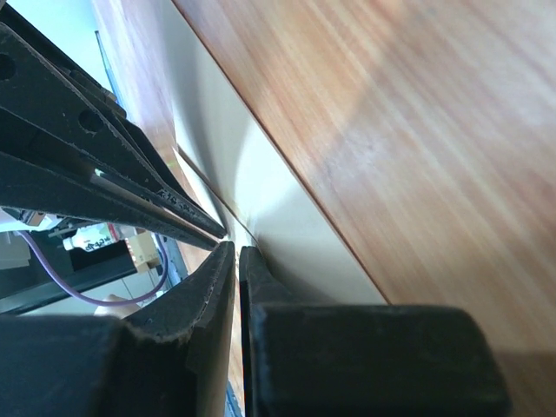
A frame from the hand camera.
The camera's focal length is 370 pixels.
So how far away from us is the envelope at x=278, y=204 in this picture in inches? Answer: 4.5 inches
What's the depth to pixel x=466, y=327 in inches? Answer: 1.4 inches
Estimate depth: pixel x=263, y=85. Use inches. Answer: 3.9 inches
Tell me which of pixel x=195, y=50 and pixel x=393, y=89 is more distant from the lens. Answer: pixel x=195, y=50
